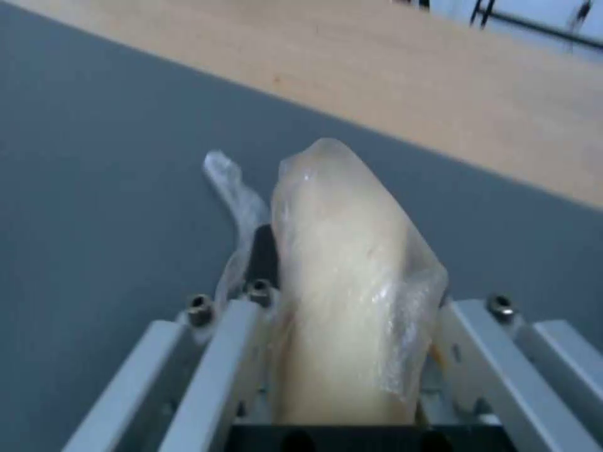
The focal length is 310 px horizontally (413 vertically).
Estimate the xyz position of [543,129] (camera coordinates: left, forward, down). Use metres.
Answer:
(-0.188, 0.238, -0.055)

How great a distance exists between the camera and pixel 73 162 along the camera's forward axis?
0.520ft

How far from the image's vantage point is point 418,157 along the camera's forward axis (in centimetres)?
19.5

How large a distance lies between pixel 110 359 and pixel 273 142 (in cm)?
11.7

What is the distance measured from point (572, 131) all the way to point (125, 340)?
12.66 inches

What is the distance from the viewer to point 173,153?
0.563 feet

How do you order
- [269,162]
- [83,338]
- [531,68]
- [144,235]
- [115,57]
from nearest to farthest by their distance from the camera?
1. [83,338]
2. [144,235]
3. [269,162]
4. [115,57]
5. [531,68]

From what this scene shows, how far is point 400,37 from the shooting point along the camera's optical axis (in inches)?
11.71

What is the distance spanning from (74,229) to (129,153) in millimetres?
43

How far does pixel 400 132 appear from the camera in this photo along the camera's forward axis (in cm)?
20.8

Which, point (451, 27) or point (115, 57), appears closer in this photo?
point (115, 57)

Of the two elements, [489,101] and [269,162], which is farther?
[489,101]

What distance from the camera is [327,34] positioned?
0.914 ft

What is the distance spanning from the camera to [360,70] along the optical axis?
0.249 metres

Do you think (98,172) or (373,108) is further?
(373,108)

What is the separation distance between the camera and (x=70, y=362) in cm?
11.0

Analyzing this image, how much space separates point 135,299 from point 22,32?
19.8 cm

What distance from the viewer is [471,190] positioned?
0.186 m

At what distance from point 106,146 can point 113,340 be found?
9.1cm

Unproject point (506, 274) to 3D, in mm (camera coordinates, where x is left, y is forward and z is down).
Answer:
(-104, 156, 20)

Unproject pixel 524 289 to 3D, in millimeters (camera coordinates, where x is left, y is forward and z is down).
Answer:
(-111, 153, 25)

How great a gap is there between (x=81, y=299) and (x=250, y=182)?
0.084 m

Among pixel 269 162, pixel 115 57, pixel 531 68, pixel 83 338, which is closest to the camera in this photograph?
pixel 83 338
